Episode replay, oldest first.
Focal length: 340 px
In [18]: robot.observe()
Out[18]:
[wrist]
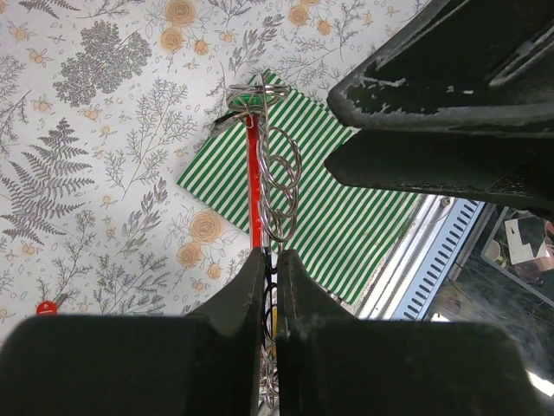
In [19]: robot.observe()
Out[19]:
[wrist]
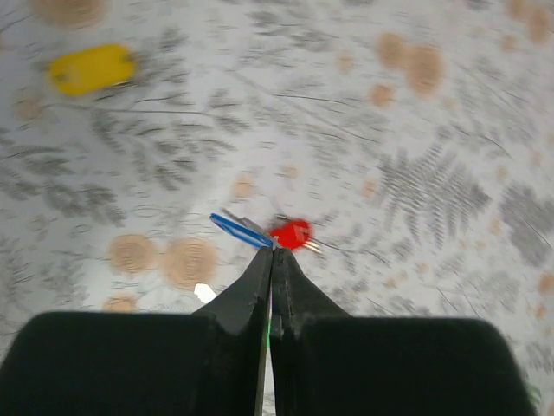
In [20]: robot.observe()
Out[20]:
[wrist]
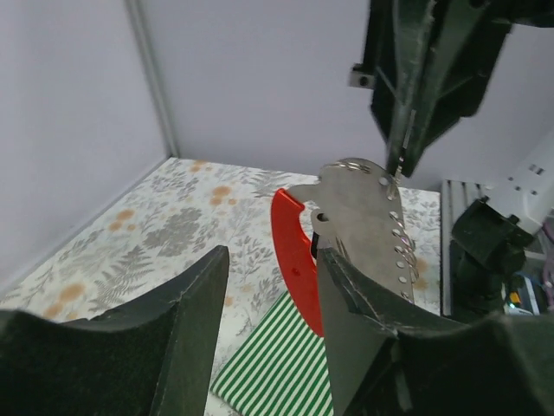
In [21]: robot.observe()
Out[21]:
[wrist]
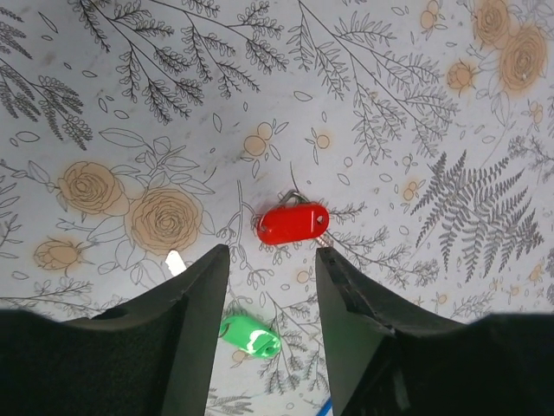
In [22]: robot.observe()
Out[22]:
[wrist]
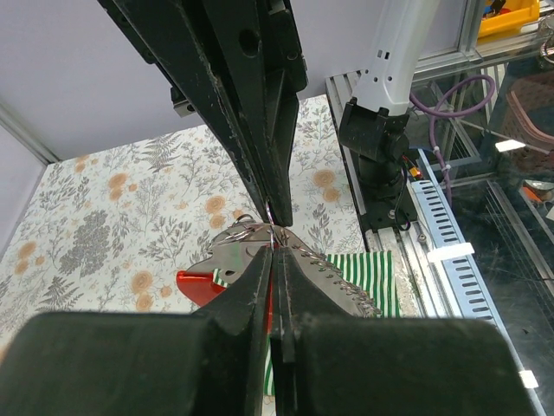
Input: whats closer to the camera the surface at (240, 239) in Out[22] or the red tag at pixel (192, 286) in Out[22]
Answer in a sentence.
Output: The surface at (240, 239) in Out[22] is in front.
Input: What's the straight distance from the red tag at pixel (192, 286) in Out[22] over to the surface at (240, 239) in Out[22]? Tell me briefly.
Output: Somewhere around 2.1 inches.
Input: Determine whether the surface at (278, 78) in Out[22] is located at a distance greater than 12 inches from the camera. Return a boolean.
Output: False
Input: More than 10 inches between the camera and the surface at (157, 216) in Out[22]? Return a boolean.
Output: True
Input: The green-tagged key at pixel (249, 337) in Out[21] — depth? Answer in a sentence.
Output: It's 8.6 inches away.
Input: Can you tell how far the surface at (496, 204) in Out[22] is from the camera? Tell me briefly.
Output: 19.1 inches, roughly.
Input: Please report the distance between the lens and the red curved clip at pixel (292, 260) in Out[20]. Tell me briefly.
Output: Roughly 8.3 inches from the viewpoint.
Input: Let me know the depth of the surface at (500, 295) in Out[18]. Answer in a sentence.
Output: The camera is 18.9 inches from the surface at (500, 295) in Out[18].
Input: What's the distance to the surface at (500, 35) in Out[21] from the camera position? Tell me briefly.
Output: Roughly 8.8 inches.
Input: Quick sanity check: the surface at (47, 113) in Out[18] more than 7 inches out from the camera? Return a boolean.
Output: True
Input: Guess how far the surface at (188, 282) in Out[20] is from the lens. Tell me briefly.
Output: Looks like 3.9 inches.
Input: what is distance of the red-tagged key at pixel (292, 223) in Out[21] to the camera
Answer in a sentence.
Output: The depth is 8.0 inches.
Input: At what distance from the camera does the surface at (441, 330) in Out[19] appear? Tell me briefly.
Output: 1.3 inches from the camera.
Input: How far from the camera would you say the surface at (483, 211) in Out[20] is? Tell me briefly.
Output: Estimated at 17.7 inches.
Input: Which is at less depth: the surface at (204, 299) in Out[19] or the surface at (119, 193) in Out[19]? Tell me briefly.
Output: The surface at (119, 193) in Out[19], it seems.
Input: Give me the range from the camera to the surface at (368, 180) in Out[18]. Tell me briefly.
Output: Around 4.6 inches.
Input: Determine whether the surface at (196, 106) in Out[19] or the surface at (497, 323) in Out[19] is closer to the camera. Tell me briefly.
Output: The surface at (196, 106) in Out[19], I think.
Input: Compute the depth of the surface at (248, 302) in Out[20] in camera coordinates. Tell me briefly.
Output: 21.1 inches.
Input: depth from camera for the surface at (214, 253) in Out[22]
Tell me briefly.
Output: 6.5 inches, roughly.
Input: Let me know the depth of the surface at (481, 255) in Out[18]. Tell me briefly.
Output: Somewhere near 18.9 inches.
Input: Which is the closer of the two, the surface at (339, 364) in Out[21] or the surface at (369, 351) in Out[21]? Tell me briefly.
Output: The surface at (369, 351) in Out[21], I think.
